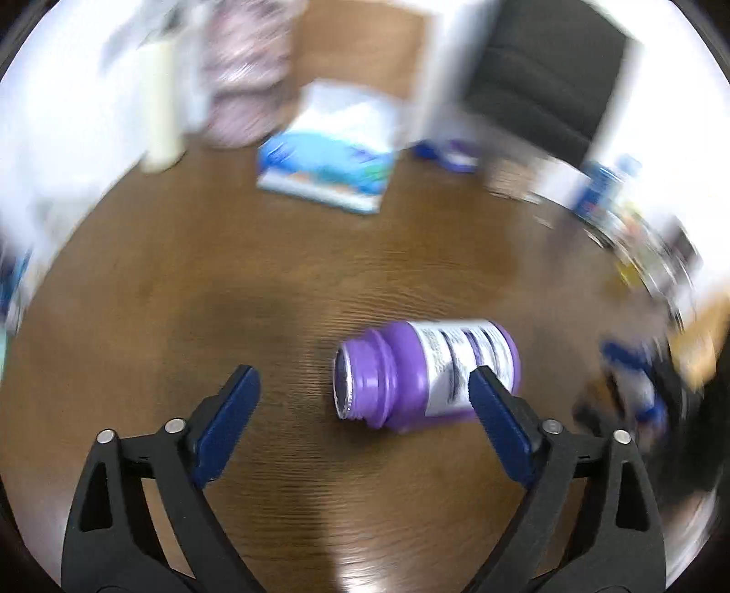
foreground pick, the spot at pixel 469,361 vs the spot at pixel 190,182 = spot at pixel 469,361
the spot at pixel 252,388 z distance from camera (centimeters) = 10
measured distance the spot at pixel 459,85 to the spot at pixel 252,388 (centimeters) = 48
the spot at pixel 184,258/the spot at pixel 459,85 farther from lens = spot at pixel 459,85
